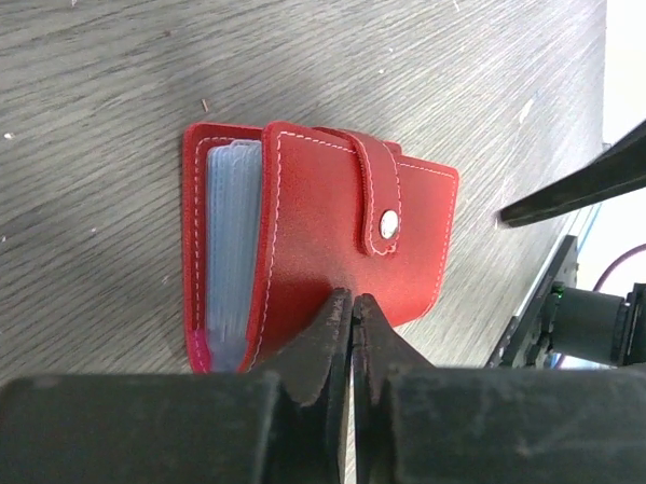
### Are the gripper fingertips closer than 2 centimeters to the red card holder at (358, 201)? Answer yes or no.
no

